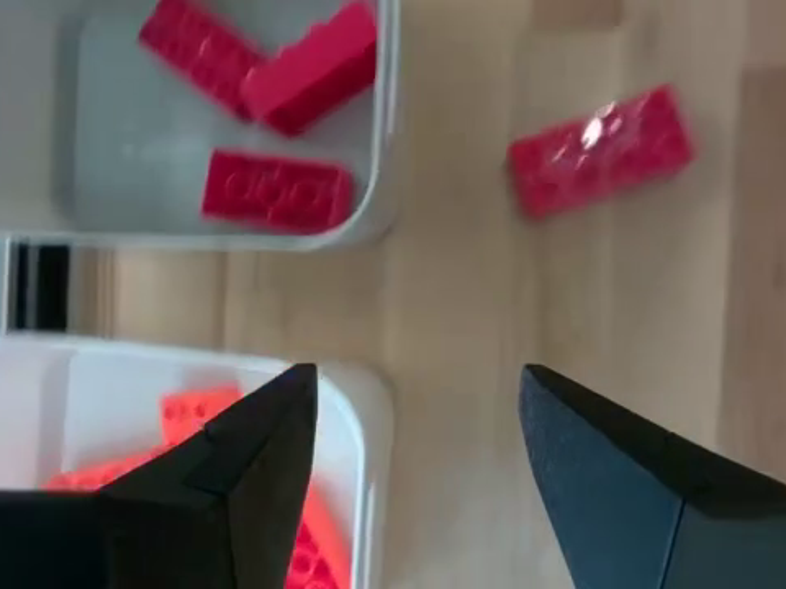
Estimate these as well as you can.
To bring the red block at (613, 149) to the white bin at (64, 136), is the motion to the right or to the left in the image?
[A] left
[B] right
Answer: [A]
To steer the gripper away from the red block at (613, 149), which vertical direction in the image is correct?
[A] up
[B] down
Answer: [B]
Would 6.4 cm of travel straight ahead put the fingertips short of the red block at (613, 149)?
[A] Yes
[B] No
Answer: [A]
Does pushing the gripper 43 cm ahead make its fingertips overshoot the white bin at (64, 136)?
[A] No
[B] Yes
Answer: [B]
